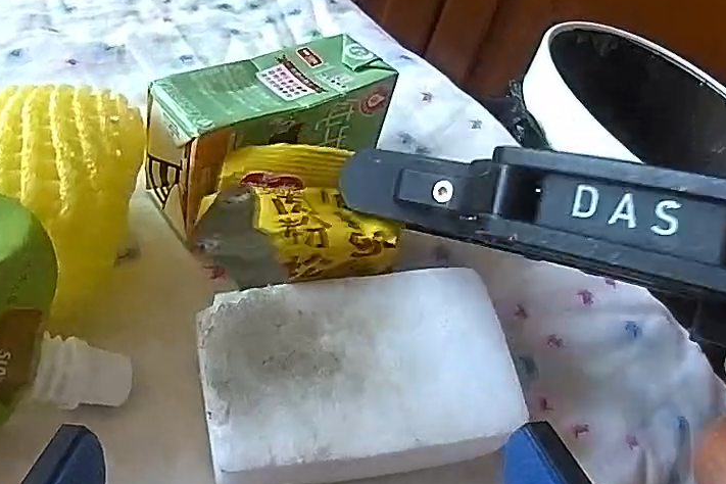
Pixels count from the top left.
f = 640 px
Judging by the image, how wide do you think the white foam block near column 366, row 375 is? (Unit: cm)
Around 5 centimeters
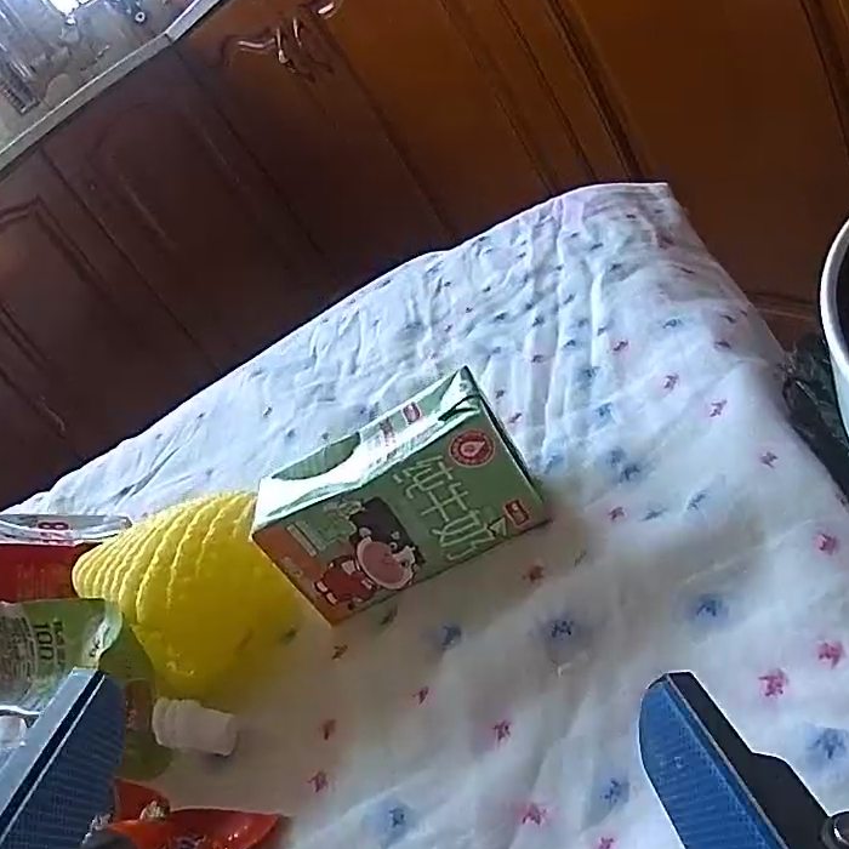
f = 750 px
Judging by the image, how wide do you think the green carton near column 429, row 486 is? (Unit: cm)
Around 5 centimeters
